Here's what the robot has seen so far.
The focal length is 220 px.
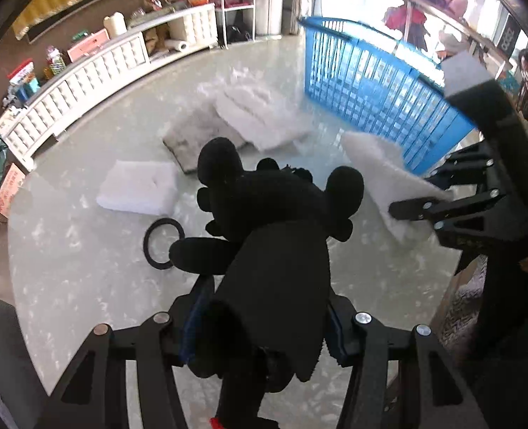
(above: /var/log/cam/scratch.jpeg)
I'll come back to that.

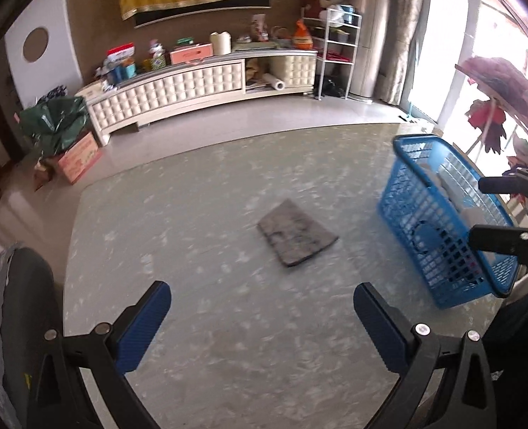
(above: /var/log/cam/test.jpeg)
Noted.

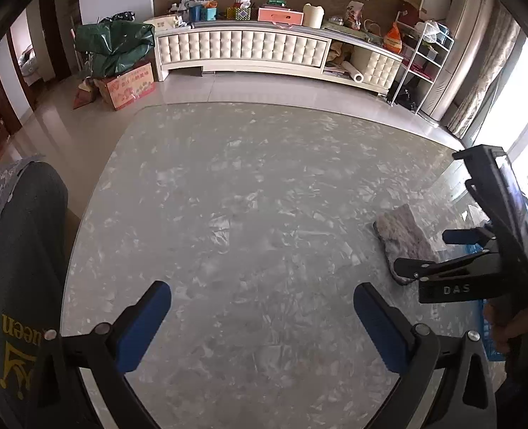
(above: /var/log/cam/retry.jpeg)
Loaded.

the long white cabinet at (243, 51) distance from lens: 42 in
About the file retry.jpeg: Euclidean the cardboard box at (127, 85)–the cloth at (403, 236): 55 in
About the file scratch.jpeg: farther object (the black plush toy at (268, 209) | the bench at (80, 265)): the bench
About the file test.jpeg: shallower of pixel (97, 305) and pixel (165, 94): pixel (97, 305)
